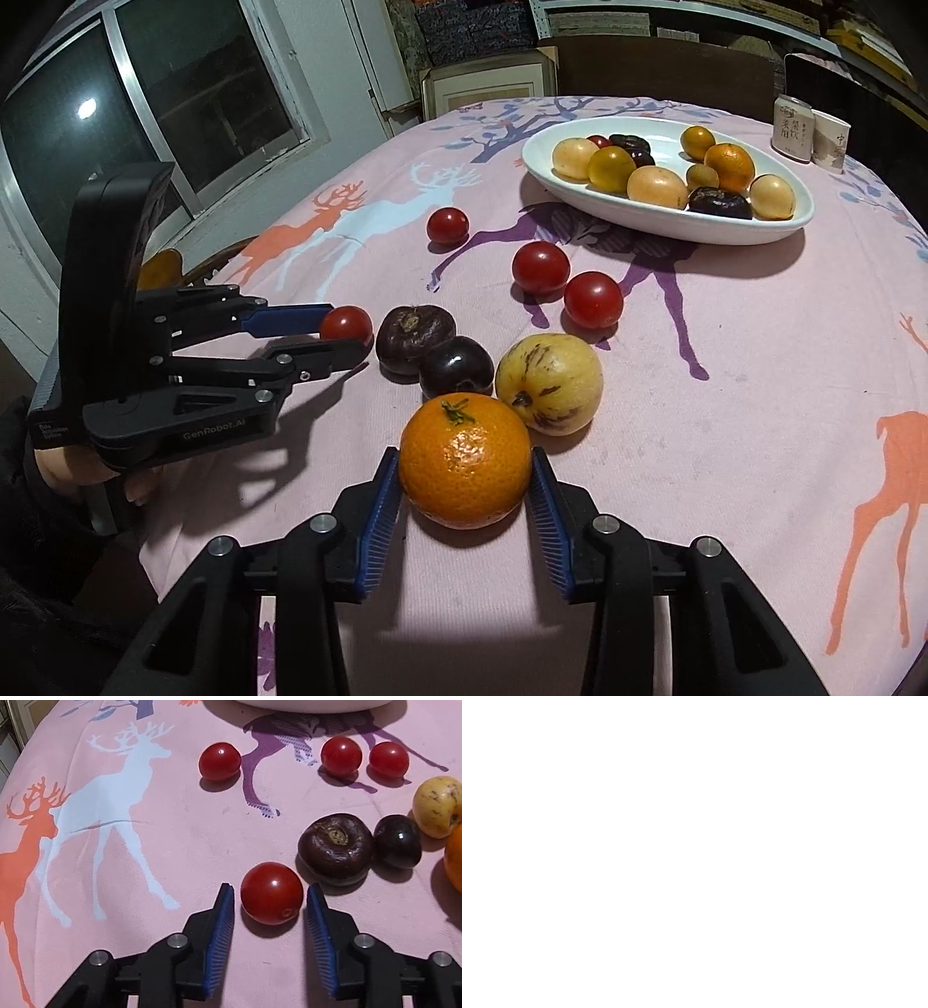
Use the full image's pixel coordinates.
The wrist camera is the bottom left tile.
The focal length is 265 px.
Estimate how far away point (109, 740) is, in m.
0.25
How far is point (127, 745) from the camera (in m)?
0.24
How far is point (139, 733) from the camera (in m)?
0.26
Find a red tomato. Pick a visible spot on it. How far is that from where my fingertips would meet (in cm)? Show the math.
Where the fingertips would meet: at (268, 895), depth ≈ 13.1 cm
Red tomato: at (272, 892), depth ≈ 11.3 cm
Forward = object depth − fingertip depth = 11.3 − 13.1 = -1.8 cm
Right of the fingertips ≈ 0.2 cm
Down from the fingertips ≈ -0.6 cm
Distance = √(forward² + right² + down²) = √((-1.8)² + 0.2² + (-0.6)²) = 1.9 cm
